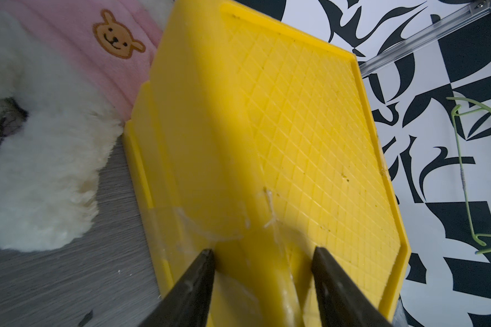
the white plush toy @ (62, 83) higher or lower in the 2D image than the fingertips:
higher
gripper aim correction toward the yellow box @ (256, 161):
0.1 inches to the left, then 2.1 inches up
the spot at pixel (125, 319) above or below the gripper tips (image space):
below
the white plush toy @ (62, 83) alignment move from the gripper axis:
6.2 inches to the left, then 2.7 inches up
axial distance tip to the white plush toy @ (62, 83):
3.6 inches
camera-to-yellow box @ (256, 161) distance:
2.9 inches
